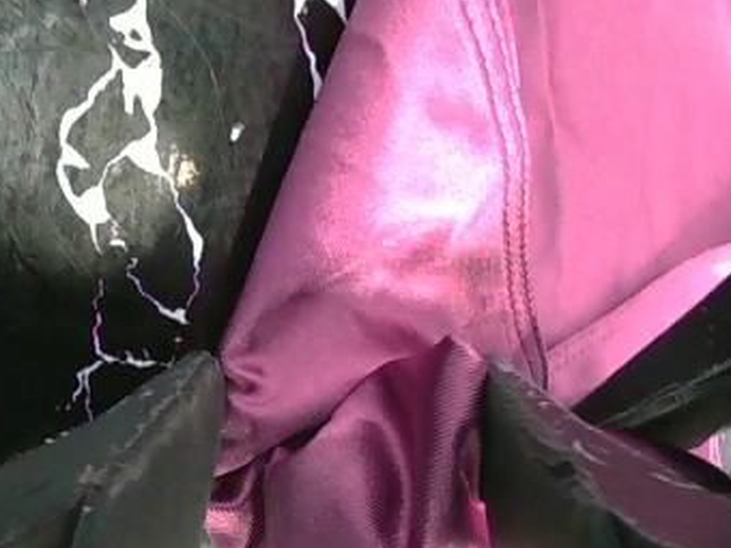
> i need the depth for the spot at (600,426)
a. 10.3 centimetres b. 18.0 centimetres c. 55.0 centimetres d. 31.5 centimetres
b
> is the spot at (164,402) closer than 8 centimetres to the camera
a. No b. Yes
a
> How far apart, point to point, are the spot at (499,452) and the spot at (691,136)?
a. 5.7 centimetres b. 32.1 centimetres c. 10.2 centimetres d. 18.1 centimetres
d
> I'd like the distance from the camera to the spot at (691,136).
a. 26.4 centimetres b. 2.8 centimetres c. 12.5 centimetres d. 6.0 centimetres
a
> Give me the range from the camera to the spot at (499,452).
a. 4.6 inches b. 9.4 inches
a
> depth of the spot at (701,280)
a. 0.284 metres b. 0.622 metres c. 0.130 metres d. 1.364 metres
a
